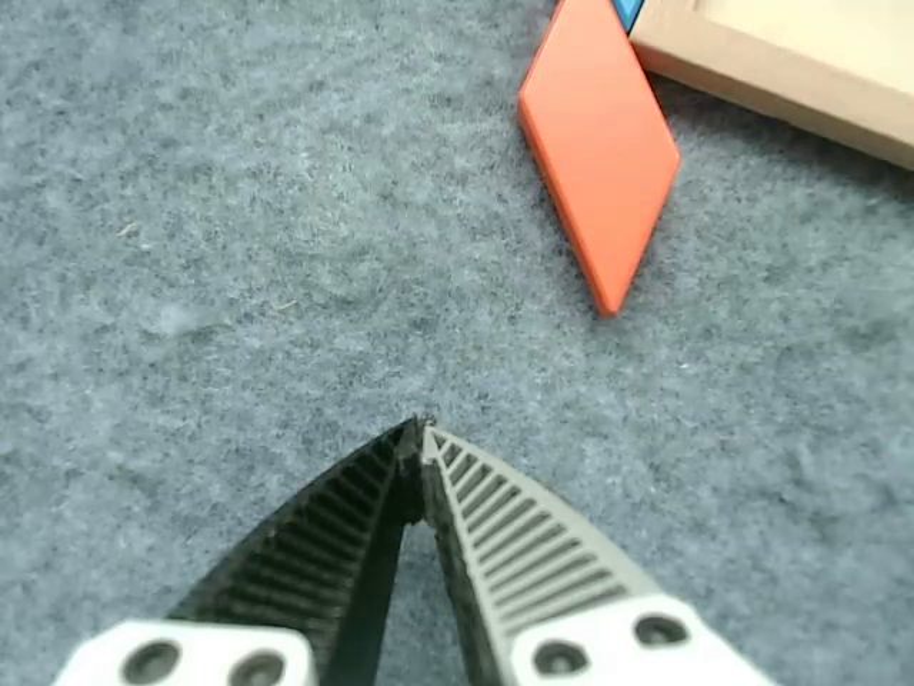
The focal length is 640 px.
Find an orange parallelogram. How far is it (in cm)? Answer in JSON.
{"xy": [591, 117], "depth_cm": 12.9}
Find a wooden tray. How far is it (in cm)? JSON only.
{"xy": [820, 65], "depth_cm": 12.7}
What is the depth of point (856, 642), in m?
0.123
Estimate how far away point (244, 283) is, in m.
0.139
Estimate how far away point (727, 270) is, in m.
0.133
